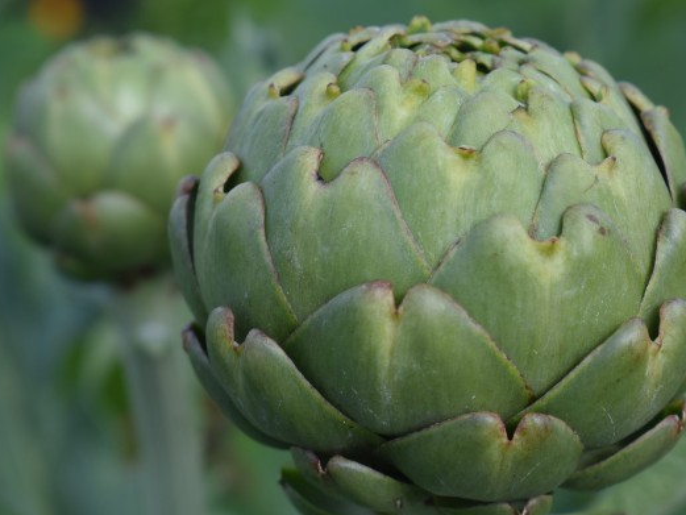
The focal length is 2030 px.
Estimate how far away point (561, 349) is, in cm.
38.2
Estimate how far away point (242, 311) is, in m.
0.392
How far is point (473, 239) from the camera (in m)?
0.377
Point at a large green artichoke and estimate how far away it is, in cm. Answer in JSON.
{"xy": [450, 275], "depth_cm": 37.8}
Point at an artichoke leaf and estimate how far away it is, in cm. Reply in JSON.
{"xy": [404, 358], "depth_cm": 37.8}
